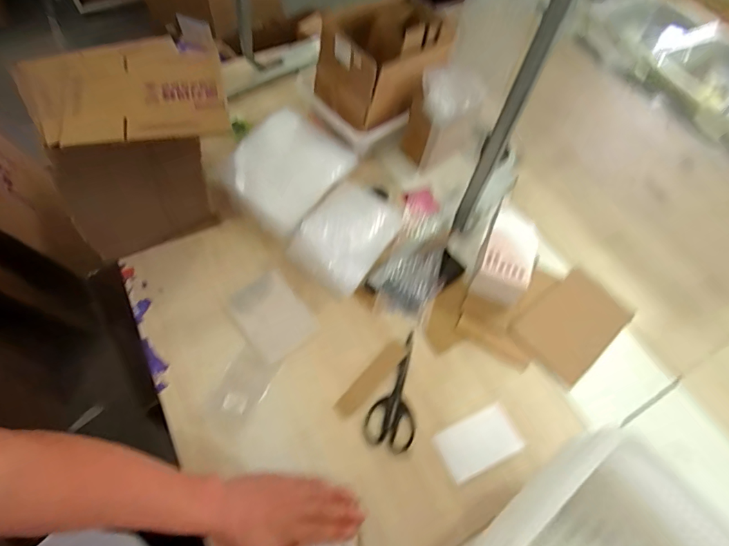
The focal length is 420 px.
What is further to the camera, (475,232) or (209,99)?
(475,232)

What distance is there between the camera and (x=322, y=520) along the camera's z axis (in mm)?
554

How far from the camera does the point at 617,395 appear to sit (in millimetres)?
775

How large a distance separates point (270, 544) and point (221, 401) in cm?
25.3

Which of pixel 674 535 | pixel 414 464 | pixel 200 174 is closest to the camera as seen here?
pixel 674 535

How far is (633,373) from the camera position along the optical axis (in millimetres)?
800

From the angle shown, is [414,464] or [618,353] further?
[618,353]

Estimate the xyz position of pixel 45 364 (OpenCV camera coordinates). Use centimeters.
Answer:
(-96.3, 27.3, 126.1)

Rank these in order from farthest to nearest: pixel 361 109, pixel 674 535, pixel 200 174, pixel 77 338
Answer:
pixel 77 338, pixel 361 109, pixel 200 174, pixel 674 535

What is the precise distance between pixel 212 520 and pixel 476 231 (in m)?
0.69

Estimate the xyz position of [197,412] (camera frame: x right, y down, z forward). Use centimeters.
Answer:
(-27.3, 22.6, 70.1)

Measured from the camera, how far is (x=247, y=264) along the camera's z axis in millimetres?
832

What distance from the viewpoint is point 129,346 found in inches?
52.80

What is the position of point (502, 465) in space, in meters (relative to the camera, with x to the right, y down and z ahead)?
(0.213, 0.299, 0.701)

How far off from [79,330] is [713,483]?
5.011 ft

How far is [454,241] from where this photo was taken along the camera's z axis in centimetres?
91.2

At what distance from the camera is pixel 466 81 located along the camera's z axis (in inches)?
35.05

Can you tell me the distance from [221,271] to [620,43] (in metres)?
1.45

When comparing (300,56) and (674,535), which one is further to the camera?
(300,56)

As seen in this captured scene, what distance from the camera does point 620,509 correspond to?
0.59m

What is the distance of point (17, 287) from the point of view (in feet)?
3.77

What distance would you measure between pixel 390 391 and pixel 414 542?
0.21 metres

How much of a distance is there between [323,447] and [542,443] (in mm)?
354
